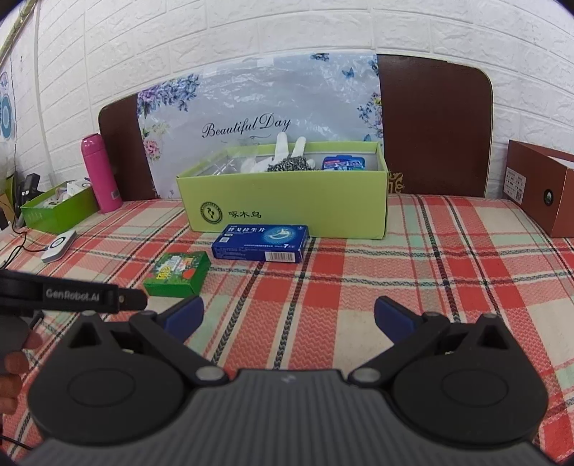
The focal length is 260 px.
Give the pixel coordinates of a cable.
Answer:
[23, 245]

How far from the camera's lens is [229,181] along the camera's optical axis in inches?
12.78

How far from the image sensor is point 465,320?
0.625 ft

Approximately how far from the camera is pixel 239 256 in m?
0.31

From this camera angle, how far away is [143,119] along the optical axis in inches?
18.63

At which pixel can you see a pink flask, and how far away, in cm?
(102, 172), 50.9 cm

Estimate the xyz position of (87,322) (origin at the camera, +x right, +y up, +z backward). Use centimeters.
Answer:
(-6.8, -3.1, -6.9)

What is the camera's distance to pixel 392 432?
0.04 metres

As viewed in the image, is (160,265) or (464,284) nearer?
(464,284)

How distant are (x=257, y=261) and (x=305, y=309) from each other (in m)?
0.09

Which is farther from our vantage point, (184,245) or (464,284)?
(184,245)

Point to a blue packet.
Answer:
(344,164)

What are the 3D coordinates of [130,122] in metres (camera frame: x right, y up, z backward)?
(-0.351, 0.247, -0.488)

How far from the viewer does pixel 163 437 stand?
34 mm

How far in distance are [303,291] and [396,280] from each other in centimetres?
9.7

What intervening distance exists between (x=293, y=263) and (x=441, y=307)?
164 millimetres

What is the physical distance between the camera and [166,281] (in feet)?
0.85

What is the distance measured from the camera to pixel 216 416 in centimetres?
4.2

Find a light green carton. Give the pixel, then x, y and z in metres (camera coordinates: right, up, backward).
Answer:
(287, 206), at (0.000, 0.031, -0.324)

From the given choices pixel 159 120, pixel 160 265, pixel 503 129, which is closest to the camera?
pixel 160 265

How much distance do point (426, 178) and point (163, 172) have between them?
0.53 m

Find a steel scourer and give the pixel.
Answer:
(291, 165)

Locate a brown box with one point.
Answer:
(542, 188)
